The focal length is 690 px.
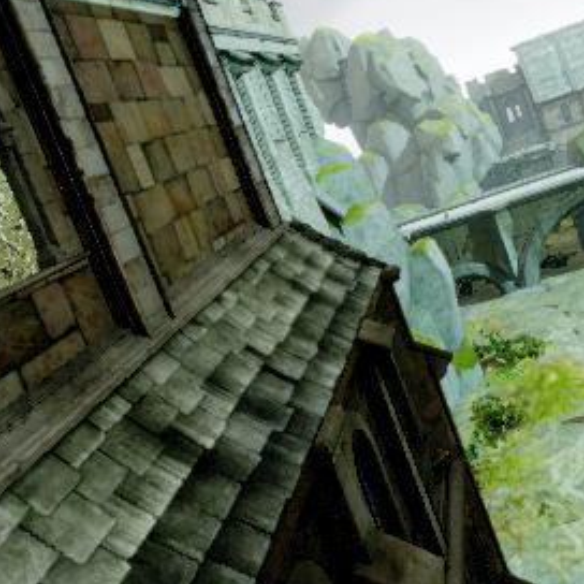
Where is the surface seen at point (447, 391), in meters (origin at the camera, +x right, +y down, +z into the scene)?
(5.53, 3.32, 24.28)

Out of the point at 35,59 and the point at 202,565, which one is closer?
the point at 202,565

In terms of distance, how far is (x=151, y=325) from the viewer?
22.9 ft

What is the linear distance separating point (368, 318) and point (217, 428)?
4.17 metres

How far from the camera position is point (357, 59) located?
215ft

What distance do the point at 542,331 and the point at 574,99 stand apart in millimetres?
40545

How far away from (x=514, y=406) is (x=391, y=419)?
1401 cm

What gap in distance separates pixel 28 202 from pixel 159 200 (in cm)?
217

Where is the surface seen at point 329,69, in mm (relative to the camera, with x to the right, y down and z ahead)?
(4014, -23256, 68815)

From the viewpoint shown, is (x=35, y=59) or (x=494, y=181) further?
(x=494, y=181)

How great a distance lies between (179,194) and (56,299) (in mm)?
2848

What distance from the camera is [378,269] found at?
11.6 metres

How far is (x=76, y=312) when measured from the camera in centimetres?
627

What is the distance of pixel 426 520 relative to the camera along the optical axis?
9.74 metres

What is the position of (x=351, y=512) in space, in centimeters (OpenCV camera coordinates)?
(62, 203, 699)

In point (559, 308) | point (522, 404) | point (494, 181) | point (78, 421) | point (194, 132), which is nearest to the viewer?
point (78, 421)

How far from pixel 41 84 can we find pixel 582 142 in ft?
114

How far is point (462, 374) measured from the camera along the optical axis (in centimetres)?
2522

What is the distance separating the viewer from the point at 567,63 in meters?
60.8

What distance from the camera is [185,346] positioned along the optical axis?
276 inches

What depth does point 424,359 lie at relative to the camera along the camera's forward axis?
39.5ft

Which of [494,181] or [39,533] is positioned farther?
[494,181]

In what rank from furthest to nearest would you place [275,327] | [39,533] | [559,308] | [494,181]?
1. [494,181]
2. [559,308]
3. [275,327]
4. [39,533]
